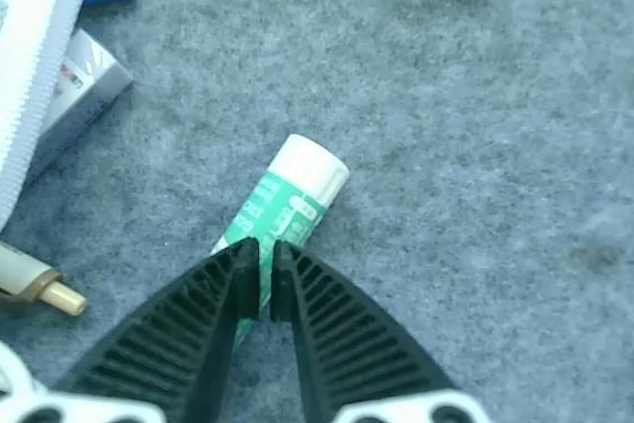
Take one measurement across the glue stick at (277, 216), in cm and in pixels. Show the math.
Actual span ≈ 1.9 cm
Endpoints: (248, 197), (308, 237)
Span in the image = √((308 − 248)² + (237 − 197)²) = 72 px
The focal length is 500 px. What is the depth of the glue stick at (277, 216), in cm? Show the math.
Distance = focal length × actual span / span in the image = 500 × 1.9 / 72 = 13.2 cm
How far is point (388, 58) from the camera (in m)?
0.152
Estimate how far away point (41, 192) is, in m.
0.147
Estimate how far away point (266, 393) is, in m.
0.135
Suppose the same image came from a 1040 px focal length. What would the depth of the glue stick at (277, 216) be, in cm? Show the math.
Distance = focal length × actual span / span in the image = 1040 × 1.9 / 72 = 27.4 cm
